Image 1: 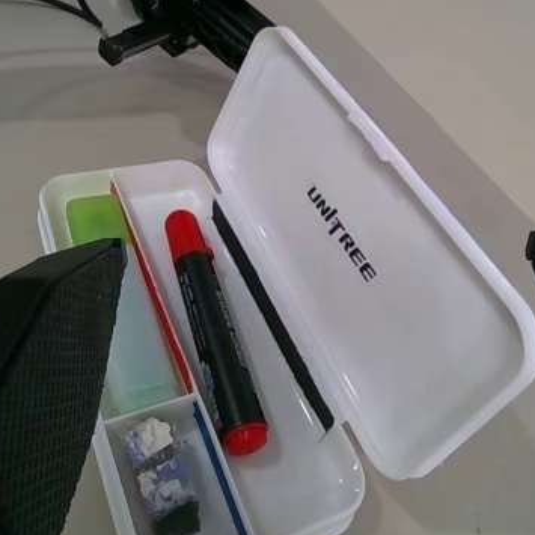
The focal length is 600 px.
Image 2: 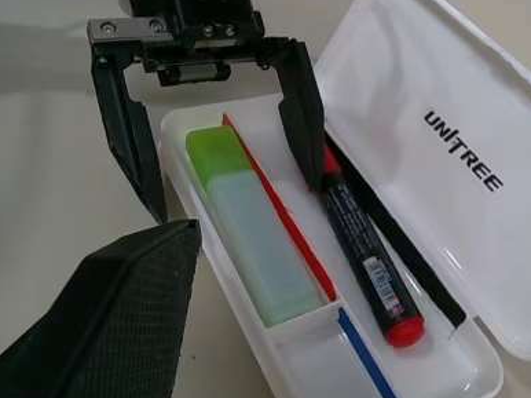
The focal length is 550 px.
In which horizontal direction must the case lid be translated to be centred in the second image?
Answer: Left.
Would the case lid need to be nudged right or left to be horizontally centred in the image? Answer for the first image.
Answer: Left.
